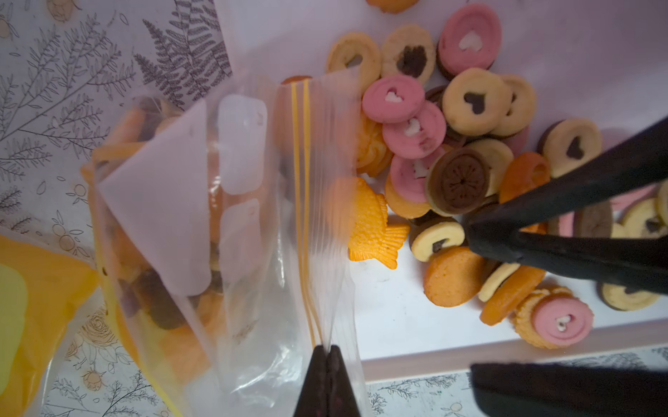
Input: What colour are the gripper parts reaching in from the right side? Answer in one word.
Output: Black
Input: What distance is the spot at column 463, row 151 from the camera at? Answer in a sentence.
Output: I'd estimate 11.7 centimeters.
Input: Relative to the camera, is the white tray at column 384, row 311 farther off than the spot at column 302, row 58?
Output: Yes.
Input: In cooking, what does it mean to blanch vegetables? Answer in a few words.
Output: Boil briefly, then cool in ice water
Input: What distance separates the spot at column 488, row 125 from the camera? Answer in a sentence.
Output: It's 12.2 centimeters away.
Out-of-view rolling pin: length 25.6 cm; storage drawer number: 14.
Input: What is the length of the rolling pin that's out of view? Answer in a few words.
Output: 25.6 cm
Input: Which is closer: the spot at column 533, row 55, the spot at column 94, row 320? Answer in a sentence.
Output: The nearer one is the spot at column 533, row 55.
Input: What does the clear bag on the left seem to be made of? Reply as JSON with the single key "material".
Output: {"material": "plastic"}
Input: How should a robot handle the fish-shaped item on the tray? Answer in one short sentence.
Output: Grip it gently by its sides so it doesn't get crushed or broken.
